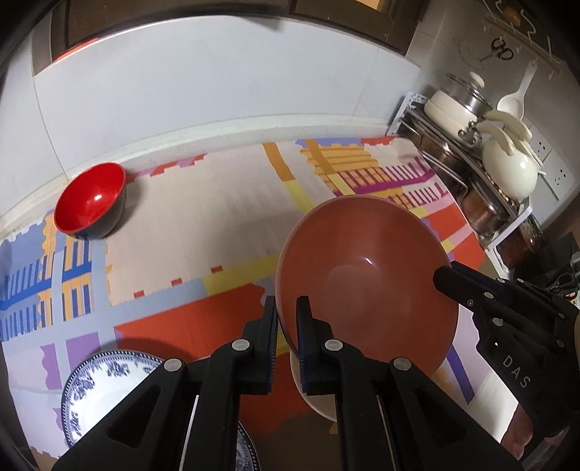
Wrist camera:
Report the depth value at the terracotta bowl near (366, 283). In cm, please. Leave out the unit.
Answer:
15.8
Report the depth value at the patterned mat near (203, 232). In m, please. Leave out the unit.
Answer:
0.266
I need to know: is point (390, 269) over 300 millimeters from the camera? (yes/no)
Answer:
no
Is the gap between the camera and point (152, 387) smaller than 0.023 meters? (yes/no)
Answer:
no
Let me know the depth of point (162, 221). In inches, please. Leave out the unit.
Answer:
10.3
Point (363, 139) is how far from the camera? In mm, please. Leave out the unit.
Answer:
467
